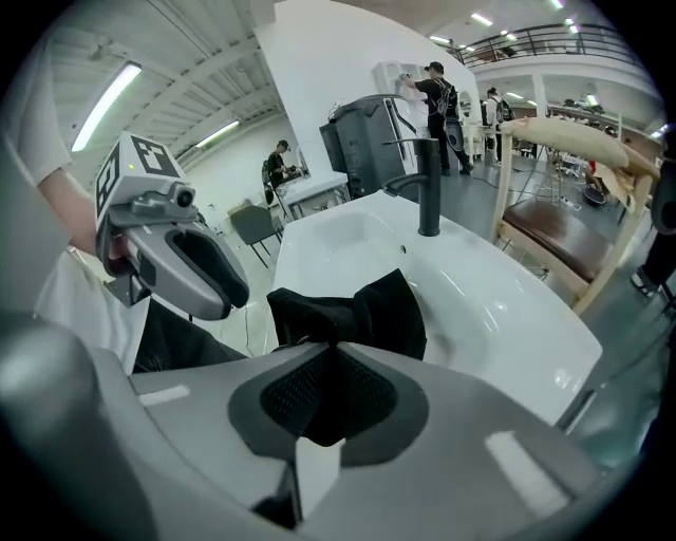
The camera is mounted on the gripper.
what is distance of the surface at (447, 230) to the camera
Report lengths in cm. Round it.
29 centimeters.
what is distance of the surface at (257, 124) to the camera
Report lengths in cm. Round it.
296 centimeters.
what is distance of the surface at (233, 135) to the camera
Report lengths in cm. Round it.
287 centimeters.
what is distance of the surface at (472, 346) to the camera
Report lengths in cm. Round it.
16 centimeters.
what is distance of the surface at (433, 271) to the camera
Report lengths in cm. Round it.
25 centimeters.
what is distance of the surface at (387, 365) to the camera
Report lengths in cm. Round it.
7 centimeters.
